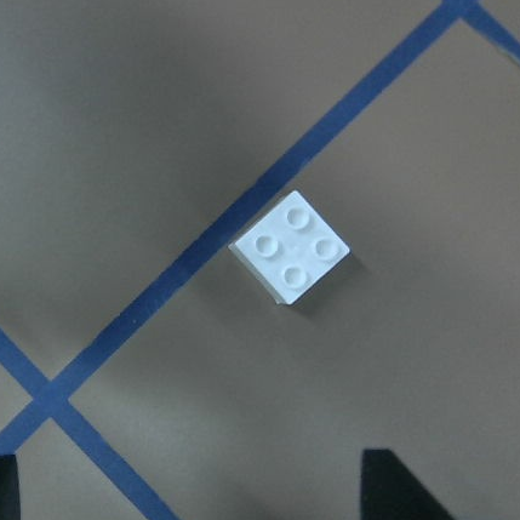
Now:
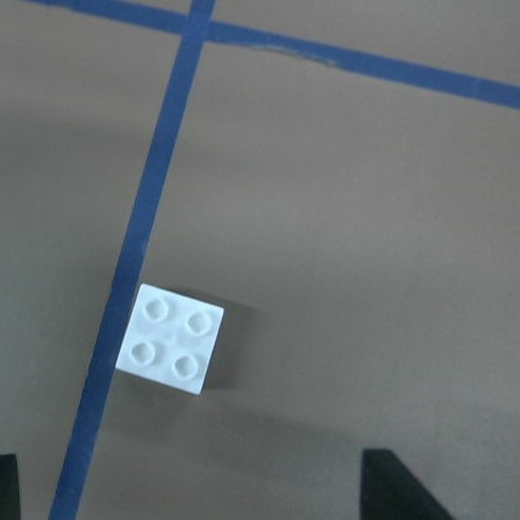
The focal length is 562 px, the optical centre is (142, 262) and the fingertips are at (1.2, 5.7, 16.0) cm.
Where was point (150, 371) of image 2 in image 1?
[261, 263]
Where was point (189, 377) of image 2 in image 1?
[291, 286]
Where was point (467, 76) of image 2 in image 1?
out of view
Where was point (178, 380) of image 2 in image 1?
[282, 283]
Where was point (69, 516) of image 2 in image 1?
[117, 341]
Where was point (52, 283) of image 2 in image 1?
[210, 148]
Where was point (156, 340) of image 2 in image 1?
[282, 241]
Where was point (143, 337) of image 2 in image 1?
[272, 233]
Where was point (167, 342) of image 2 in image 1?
[289, 249]
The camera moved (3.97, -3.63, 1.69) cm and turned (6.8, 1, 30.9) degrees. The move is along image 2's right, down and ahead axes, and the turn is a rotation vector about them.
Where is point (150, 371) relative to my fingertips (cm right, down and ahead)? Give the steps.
In image 1: (261, 263)
Lens distortion: small
Without the rotation = (261, 263) rotated by (-6.8, -1, -30.9) degrees = (253, 268)
Shift in x = 253 - 150 = 103 px
Pixels from centre = 253 - 142 = 111 px
Depth = (focal length * move right - pixels from centre * move ahead) / shift = (562 * 3.97 - 111 * 1.69) / 103 = (2231.14 - 187.59) / 103 = 2043.55 / 103 = 19.8 cm
Right of the camera = (x - centre x) * depth / focal length = (150 - 142) * 19.8 / 562 = 0.3 cm
Down from the camera = (y - centre y) * depth / focal length = (371 - 262) * 19.8 / 562 = 3.8 cm
From the fingertips = (right, down, depth) - fingertips = (0.3, 3.8, 19.8) - (1.2, 5.7, 16.0) = (-0.9, -1.9, 3.8) cm
Is that point where the fingertips would close? no
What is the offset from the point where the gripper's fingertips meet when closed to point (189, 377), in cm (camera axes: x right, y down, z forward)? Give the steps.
In image 1: (291, 286)
Lens distortion: small
Without the rotation = (291, 286) rotated by (-6.8, -1, -30.9) degrees = (290, 272)
Shift in y = 272 - 377 = -105 px
Pixels from centre = 272 - 262 = 10 px
Depth = (focal length * move down - pixels from centre * move ahead) / shift = (562 * (-3.63) - 10 * 1.69) / (-105) = (-2040.06 - 16.9) / (-105) = -2056.96 / (-105) = 19.6 cm
Right of the camera = (x - centre x) * depth / focal length = (189 - 142) * 19.6 / 562 = 1.6 cm
Down from the camera = (y - centre y) * depth / focal length = (377 - 262) * 19.6 / 562 = 4.0 cm
From the fingertips = (right, down, depth) - fingertips = (1.6, 4.0, 19.6) - (1.2, 5.7, 16.0) = (0.4, -1.7, 3.6) cm
Is that point where the fingertips would close? no
